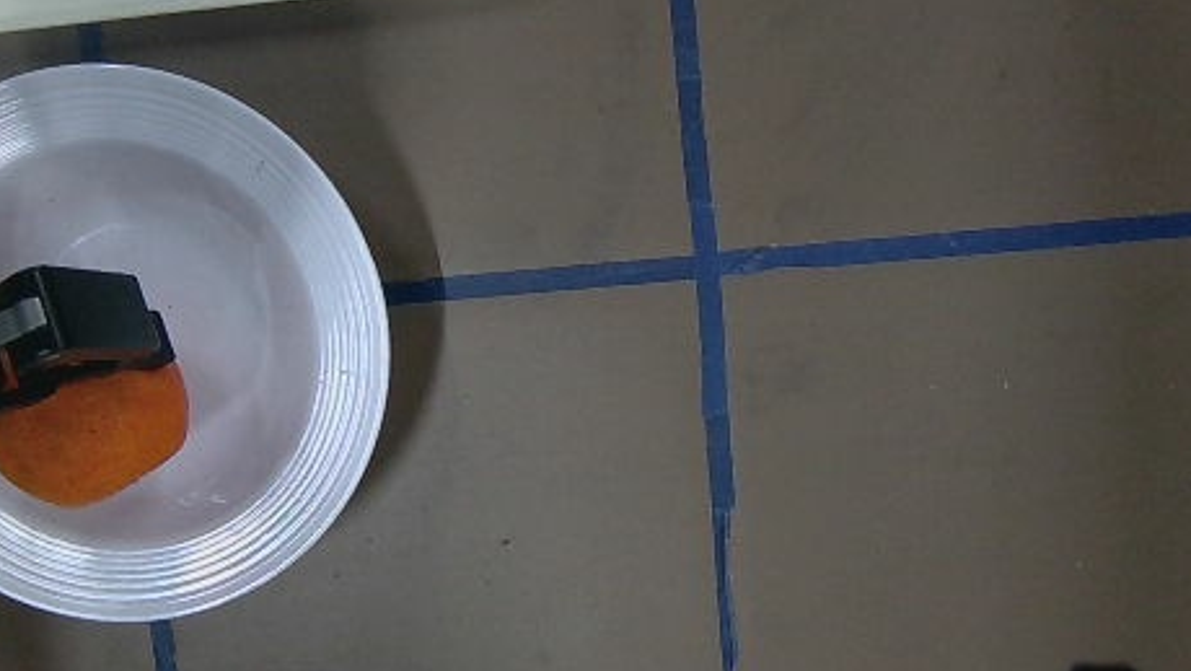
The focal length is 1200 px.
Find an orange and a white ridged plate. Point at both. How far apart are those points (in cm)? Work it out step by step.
Orange: at (71, 446), depth ≈ 41.5 cm
White ridged plate: at (94, 167), depth ≈ 47.9 cm
Gap across the image ≈ 10.3 cm
Depth gap = 47.9 - 41.5 = 6.4 cm
Straight-line distance = sqrt(gap across the image^2 + depth gap^2) = sqrt(10.3^2 + 6.4^2) = 12.1 cm
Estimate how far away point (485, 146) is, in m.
0.493
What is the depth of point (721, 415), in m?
0.499
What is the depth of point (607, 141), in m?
0.491
